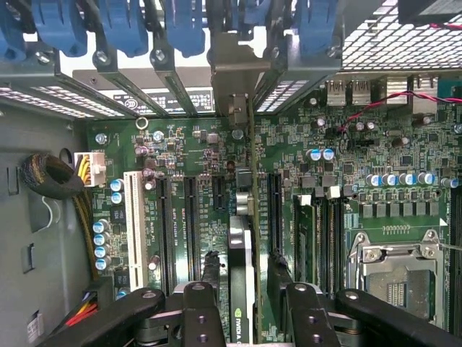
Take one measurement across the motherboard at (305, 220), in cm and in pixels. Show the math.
True span ≈ 26.6 cm
Edges: (103, 234), (450, 211)
Span in pixels = √((450 - 103)² + (234 - 211)²) = 348 px
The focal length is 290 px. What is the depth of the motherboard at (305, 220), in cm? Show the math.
Depth = focal length × true span / span in pixels = 290 × 26.6 / 348 = 22.2 cm
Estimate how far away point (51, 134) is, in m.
0.18
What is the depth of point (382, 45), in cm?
13.4
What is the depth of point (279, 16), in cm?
9.7
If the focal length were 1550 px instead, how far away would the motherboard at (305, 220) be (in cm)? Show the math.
Depth = focal length × true span / span in pixels = 1550 × 26.6 / 348 = 118.5 cm
